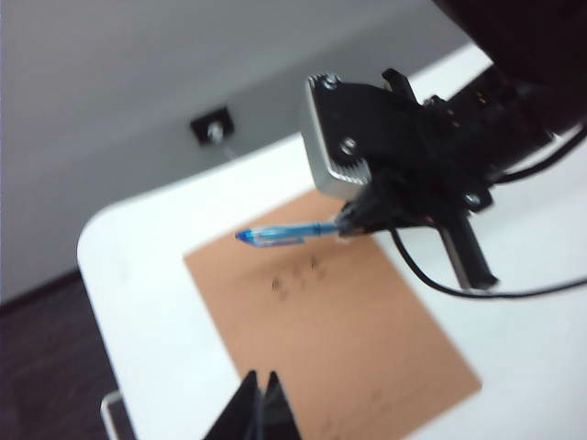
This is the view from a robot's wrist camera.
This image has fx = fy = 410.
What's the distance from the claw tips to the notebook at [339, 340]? 29.5 centimetres away.
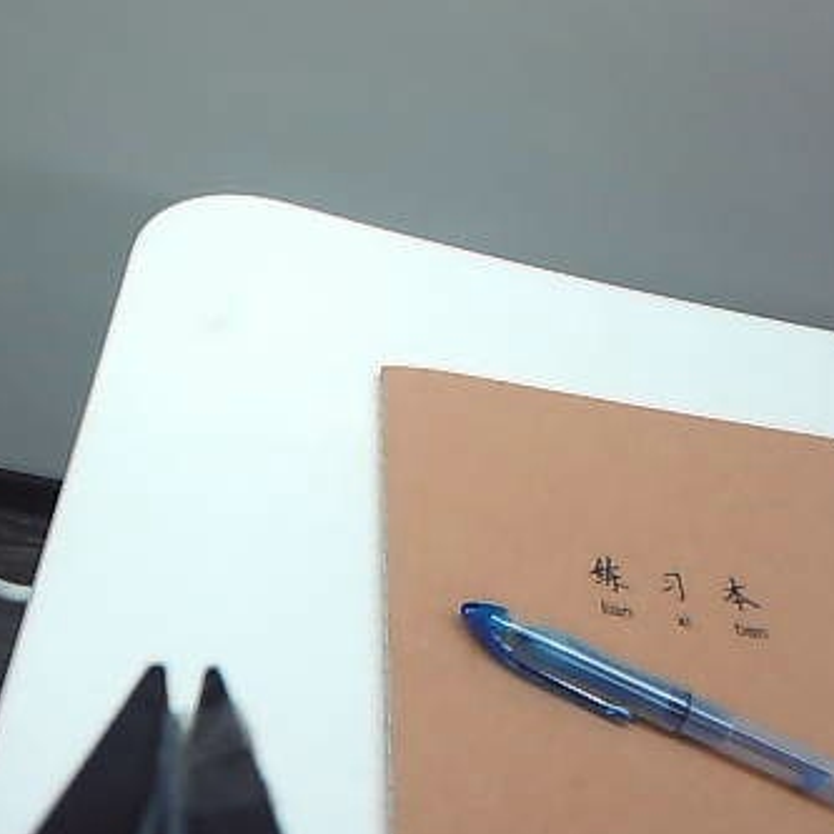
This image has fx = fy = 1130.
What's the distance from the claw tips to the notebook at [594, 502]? 30.9 centimetres away.
